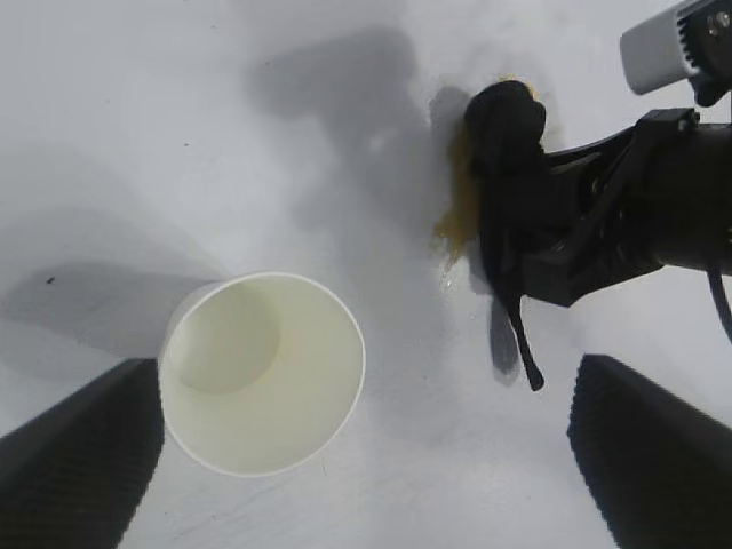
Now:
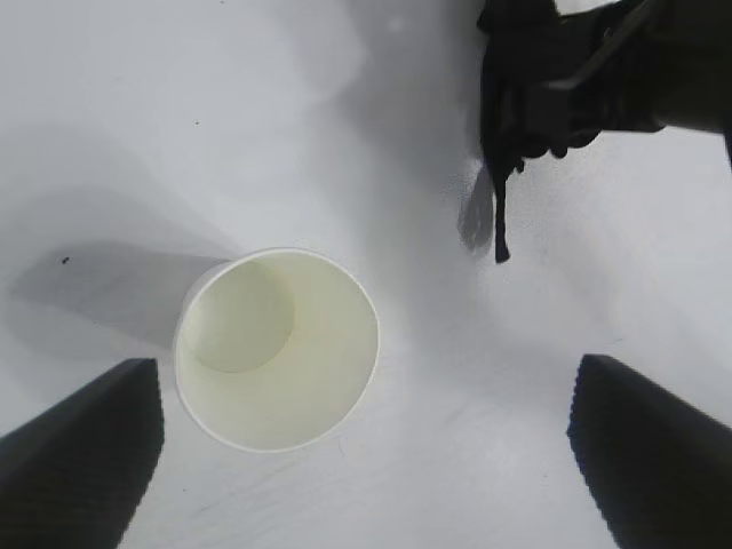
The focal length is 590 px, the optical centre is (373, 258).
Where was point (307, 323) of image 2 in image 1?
[292, 345]
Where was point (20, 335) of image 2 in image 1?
[3, 355]
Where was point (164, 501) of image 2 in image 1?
[144, 525]
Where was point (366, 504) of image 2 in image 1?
[348, 529]
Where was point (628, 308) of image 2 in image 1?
[609, 333]
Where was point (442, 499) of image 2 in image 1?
[424, 523]
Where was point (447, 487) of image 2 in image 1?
[430, 512]
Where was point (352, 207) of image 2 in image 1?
[339, 231]
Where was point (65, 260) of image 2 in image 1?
[51, 280]
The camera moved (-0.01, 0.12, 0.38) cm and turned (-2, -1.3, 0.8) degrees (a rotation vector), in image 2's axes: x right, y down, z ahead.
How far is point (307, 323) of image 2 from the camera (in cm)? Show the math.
Same point in image 1: (292, 345)
Lens distortion: small
Corrected for the turn = (292, 345) rotated by (2, 1.3, -0.8) degrees = (307, 325)
Parallax in y = 325 - 323 = 2 px, too small to triangulate
Estimated depth: about 27.8 cm
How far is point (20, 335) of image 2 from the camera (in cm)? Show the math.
Same point in image 1: (3, 355)
Lens distortion: small
Corrected for the turn = (3, 355) rotated by (2, 1.3, -0.8) degrees = (24, 338)
Parallax in x = 24 - 20 = 4 px, too small to triangulate
Estimated depth: about 23.4 cm
